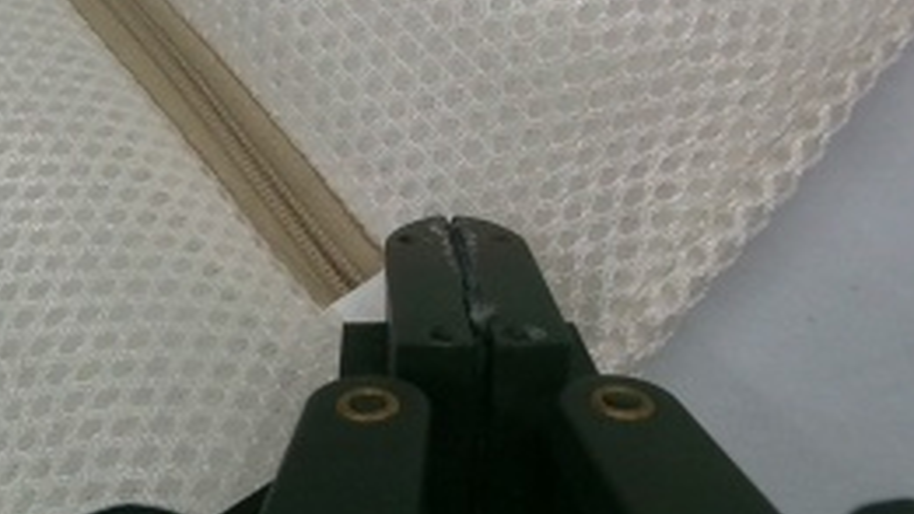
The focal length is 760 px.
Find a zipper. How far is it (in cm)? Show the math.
Pixel: (173, 89)
Endpoints: (136, 78), (193, 31)
Apparent size = √((193 − 136)² + (78 − 31)²) = 74 px
Physical size ≈ 1.2 cm
Distance from the camera = focal length × physical size / apparent size = 760 × 1.2 / 74 = 12.3 cm
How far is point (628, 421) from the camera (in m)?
0.066
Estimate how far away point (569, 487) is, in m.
0.066
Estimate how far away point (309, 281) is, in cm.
10.0
